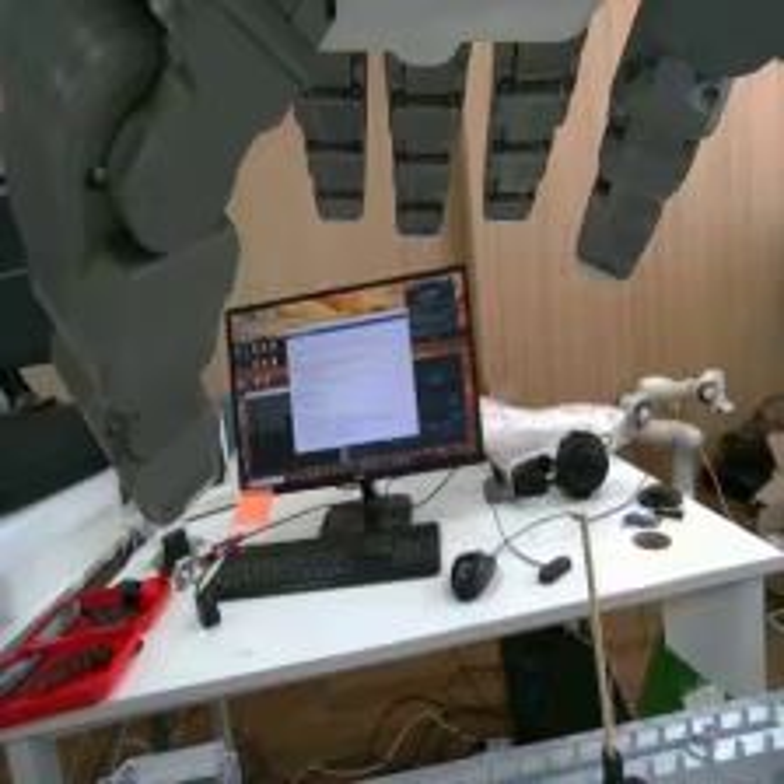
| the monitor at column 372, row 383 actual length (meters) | 0.517 |
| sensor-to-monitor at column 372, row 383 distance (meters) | 1.031 |
